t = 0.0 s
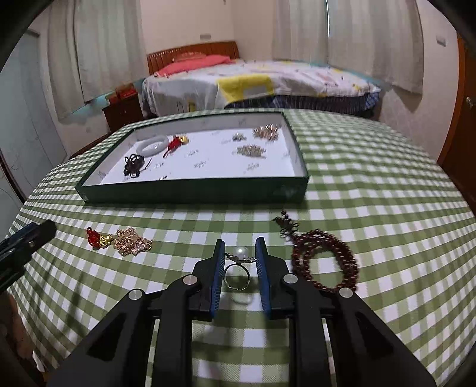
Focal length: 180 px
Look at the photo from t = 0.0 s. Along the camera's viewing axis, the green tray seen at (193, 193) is 19 centimeters out.
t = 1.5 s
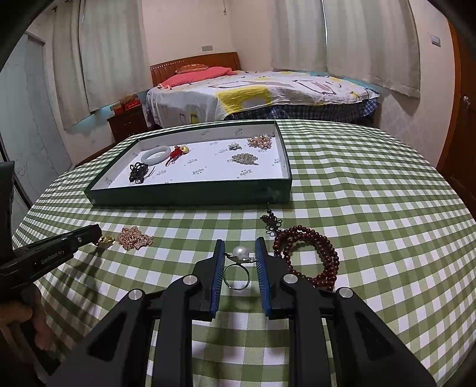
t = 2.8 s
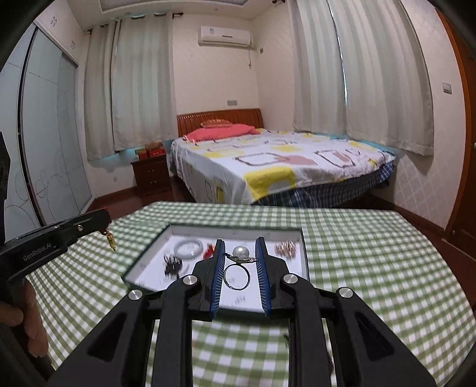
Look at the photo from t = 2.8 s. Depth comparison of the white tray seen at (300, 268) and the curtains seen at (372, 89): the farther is the curtains.
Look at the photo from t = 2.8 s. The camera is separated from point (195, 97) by 230 centimeters.
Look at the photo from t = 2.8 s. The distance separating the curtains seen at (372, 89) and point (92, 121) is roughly 314 centimeters.
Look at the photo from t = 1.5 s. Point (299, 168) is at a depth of 26 centimeters.
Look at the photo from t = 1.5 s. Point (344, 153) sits 29 centimeters from the camera.
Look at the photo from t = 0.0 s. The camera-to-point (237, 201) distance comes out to 19 centimeters.
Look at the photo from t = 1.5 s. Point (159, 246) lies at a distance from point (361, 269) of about 20 centimeters.
